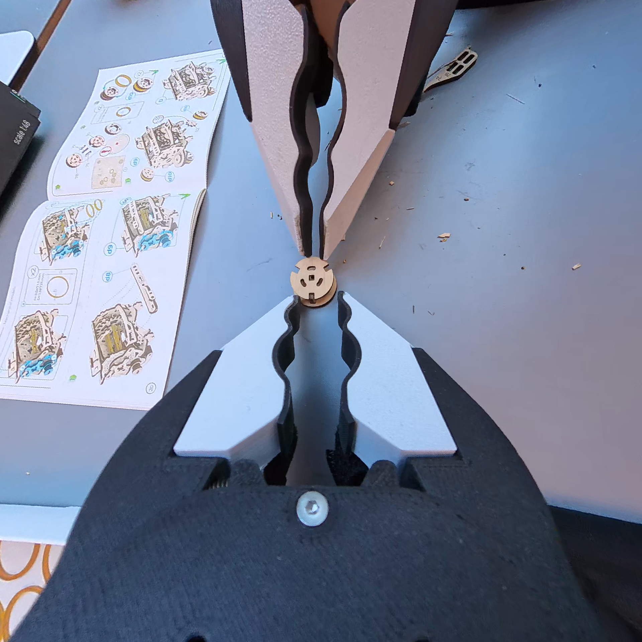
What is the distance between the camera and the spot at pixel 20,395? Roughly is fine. 17 centimeters
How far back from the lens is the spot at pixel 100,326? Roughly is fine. 18 centimeters
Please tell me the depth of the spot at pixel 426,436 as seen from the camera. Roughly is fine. 7 centimeters
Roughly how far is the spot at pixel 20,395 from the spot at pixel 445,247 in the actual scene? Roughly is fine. 28 centimeters
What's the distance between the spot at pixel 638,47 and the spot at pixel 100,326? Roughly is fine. 39 centimeters
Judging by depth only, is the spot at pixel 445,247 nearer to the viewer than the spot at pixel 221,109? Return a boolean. True
